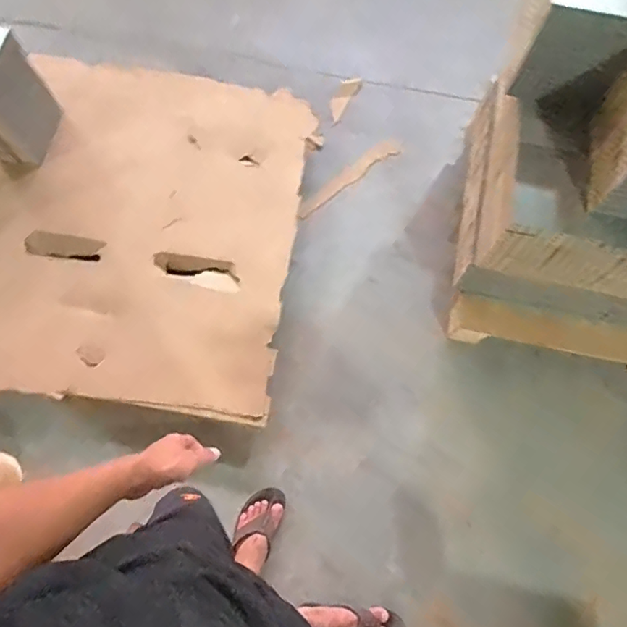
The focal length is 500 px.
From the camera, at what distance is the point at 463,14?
2.155 m

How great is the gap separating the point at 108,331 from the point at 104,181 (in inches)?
18.30

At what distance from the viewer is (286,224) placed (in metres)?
1.424

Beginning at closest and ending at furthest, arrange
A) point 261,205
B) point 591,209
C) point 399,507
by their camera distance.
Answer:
1. point 591,209
2. point 399,507
3. point 261,205

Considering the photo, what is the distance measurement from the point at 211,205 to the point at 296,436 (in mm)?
699

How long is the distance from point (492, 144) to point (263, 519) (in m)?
1.107

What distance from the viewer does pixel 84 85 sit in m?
1.597

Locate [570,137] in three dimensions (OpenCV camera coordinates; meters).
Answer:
(0.543, -0.371, 1.071)

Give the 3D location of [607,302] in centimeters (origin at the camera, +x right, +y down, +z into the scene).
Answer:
(71.3, -2.7, 123.0)

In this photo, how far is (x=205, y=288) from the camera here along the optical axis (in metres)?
1.409

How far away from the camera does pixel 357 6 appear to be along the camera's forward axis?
2.223 meters

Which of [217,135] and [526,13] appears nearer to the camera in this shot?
[526,13]

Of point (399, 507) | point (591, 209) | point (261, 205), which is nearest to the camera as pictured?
point (591, 209)

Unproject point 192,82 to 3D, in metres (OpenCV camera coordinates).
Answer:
(-0.380, -0.726, 1.588)

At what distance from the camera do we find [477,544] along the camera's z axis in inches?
50.06

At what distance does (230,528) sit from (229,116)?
1170mm

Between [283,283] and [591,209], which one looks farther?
[283,283]

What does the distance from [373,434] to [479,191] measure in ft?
2.246

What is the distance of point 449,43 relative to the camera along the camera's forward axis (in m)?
2.214

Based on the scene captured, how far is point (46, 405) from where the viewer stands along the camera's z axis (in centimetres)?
141.5

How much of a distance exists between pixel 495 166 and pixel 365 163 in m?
0.489

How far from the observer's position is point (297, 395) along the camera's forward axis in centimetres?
134.3

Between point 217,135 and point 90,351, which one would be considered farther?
point 217,135
